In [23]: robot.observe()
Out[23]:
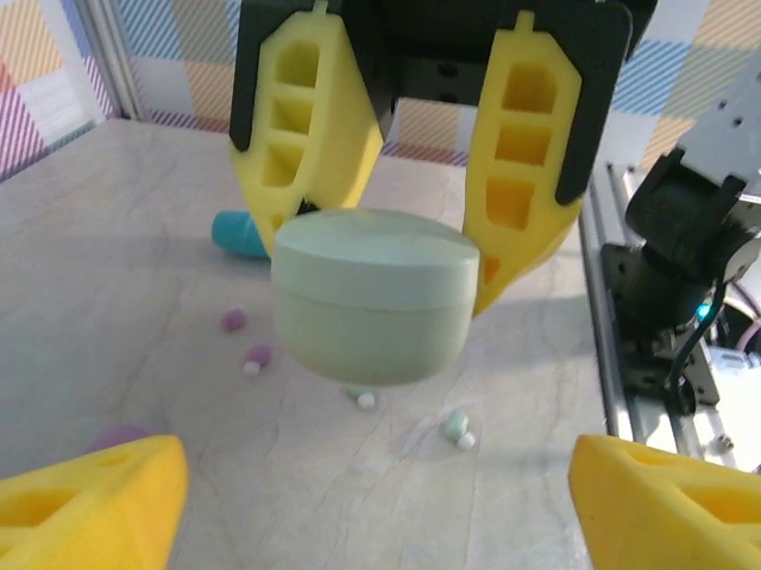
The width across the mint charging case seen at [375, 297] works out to 35 mm.
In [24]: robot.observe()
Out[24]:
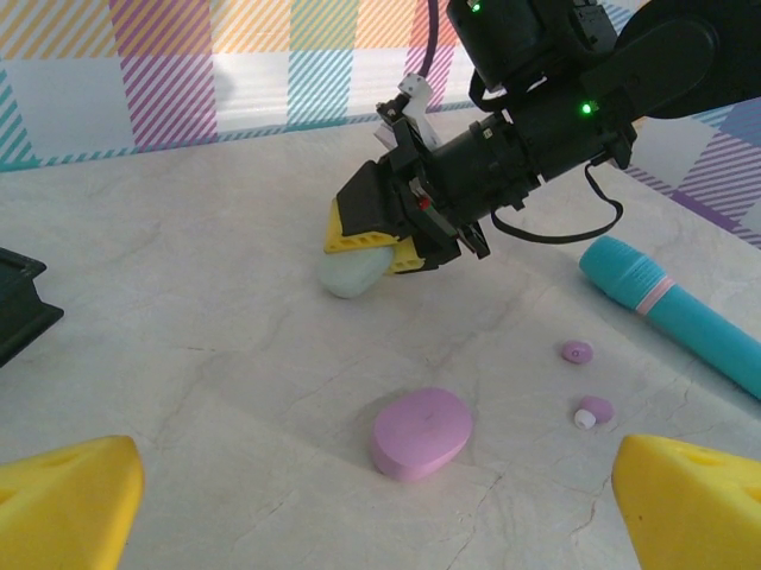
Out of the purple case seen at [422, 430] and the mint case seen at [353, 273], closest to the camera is the purple case.
